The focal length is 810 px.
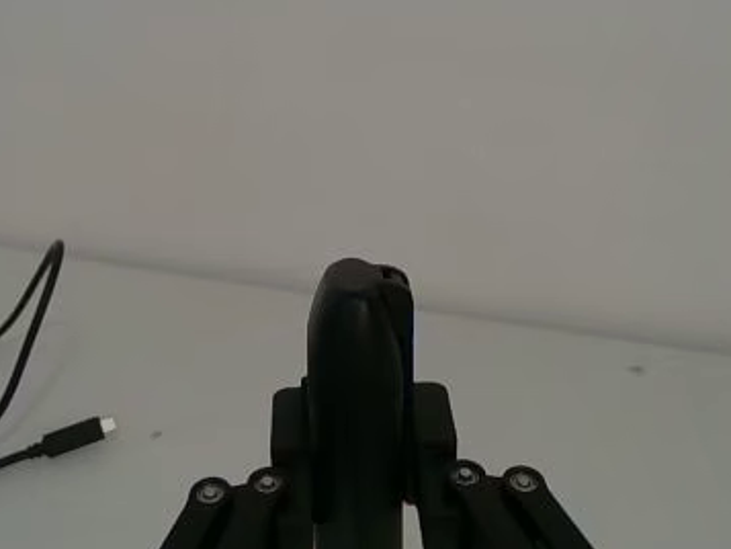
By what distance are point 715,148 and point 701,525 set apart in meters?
0.227

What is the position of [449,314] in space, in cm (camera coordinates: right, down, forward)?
(5.7, 2.7, 56.0)

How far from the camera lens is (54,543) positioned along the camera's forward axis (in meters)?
0.321

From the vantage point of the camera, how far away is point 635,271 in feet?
1.734

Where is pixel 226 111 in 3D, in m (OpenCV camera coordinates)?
(-0.090, -0.105, 0.510)

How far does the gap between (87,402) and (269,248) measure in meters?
0.185

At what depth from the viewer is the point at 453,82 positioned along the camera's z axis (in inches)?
19.03

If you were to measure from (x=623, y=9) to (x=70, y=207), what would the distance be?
383mm

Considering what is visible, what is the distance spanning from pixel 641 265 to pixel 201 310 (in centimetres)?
28.1

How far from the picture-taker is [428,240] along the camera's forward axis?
537 millimetres

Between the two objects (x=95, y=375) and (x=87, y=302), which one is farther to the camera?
(x=87, y=302)

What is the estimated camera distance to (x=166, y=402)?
0.411 m

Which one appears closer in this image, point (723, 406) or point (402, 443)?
point (402, 443)

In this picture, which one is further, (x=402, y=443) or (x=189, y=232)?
(x=189, y=232)

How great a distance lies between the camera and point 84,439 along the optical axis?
0.366 meters

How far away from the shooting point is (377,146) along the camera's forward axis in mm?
509

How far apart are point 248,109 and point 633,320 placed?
289mm

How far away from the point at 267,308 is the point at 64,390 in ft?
0.454

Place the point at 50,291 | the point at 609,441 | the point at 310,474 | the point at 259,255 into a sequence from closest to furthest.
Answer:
the point at 310,474
the point at 609,441
the point at 50,291
the point at 259,255

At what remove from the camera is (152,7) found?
0.481 meters

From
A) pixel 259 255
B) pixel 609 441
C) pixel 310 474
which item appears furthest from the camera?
pixel 259 255

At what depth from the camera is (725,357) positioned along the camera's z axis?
507mm

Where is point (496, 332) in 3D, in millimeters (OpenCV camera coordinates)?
(81, 36, 510)
